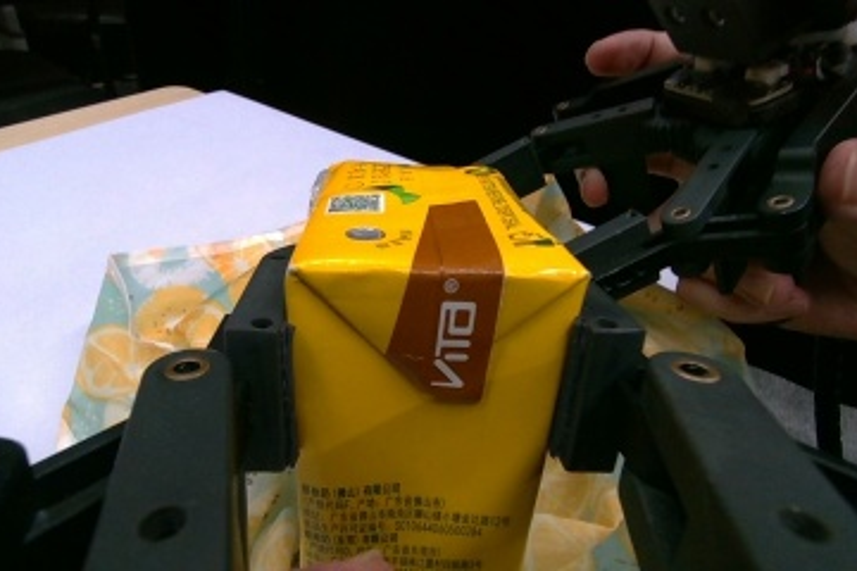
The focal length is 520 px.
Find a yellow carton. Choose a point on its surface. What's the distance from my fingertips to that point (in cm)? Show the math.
Where the fingertips would meet: at (423, 315), depth ≈ 11.2 cm
Yellow carton: at (436, 286), depth ≈ 7.3 cm
Ahead = object depth - fingertip depth = 7.3 - 11.2 = -3.9 cm
Right of the fingertips ≈ -0.2 cm
Down from the fingertips ≈ -0.6 cm
Straight-line distance = sqrt(ahead^2 + right^2 + down^2) = sqrt((-3.9)^2 + (-0.2)^2 + (-0.6)^2) = 4.0 cm
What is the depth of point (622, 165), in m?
0.208
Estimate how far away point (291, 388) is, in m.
0.080
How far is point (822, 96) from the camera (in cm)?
15.7
